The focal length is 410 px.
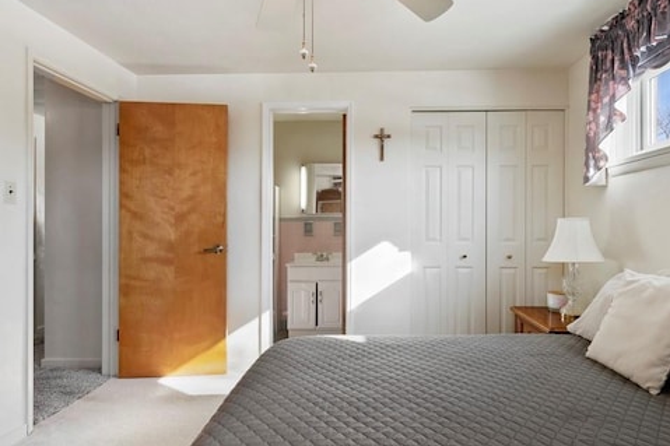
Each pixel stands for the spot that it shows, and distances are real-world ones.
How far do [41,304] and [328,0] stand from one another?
416cm

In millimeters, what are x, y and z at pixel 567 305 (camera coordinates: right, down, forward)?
(1461, 519, 2485)

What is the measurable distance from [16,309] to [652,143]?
3.61 metres

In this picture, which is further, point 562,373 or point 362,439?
point 562,373

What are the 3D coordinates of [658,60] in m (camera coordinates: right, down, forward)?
(1.64, -0.82, 2.00)

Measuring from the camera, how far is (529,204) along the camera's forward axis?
318 cm

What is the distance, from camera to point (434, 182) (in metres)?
3.25

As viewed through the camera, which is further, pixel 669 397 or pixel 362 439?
pixel 669 397

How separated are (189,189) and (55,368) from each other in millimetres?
1850

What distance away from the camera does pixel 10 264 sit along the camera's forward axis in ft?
7.49

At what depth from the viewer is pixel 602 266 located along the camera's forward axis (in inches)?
102

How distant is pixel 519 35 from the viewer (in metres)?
2.56

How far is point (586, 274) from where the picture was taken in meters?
2.75

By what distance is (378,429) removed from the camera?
1011mm

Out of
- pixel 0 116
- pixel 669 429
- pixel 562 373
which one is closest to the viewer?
pixel 669 429

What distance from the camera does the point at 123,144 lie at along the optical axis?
10.5ft

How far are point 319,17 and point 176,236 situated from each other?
1893mm

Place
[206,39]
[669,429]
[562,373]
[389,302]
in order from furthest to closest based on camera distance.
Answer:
[389,302] > [206,39] > [562,373] > [669,429]

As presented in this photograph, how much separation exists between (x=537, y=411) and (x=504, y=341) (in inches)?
27.2

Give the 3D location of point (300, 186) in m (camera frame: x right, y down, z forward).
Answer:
(-0.38, -0.40, 4.63)

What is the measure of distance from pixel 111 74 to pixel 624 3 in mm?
3351

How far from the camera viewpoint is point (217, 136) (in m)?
3.23
